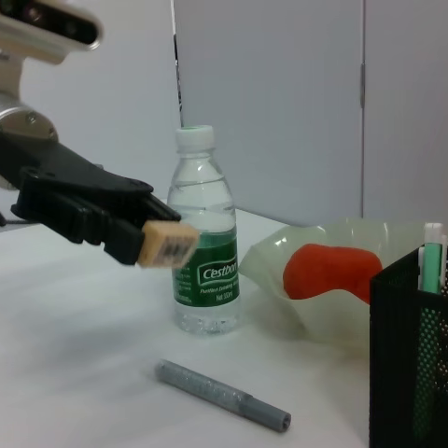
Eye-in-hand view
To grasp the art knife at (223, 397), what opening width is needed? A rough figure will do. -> Something like 15 millimetres.
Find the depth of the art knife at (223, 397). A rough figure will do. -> Approximately 383 millimetres.
